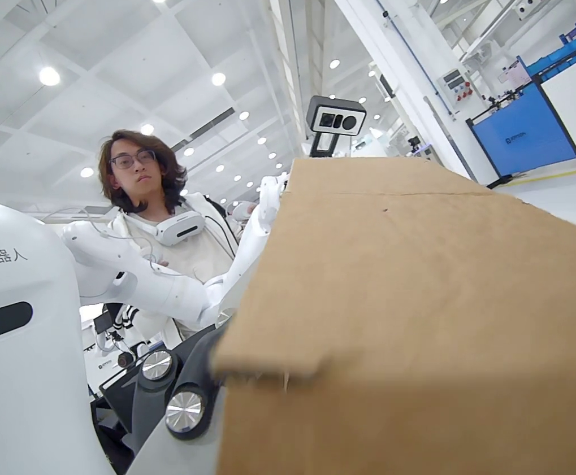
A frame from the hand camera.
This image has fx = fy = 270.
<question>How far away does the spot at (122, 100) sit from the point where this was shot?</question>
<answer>Approx. 3.57 meters</answer>
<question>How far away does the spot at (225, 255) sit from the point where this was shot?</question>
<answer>Approx. 0.84 meters</answer>
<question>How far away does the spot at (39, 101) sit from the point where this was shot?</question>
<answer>Approx. 2.98 meters</answer>
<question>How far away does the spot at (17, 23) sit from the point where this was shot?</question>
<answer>Approx. 2.23 meters</answer>
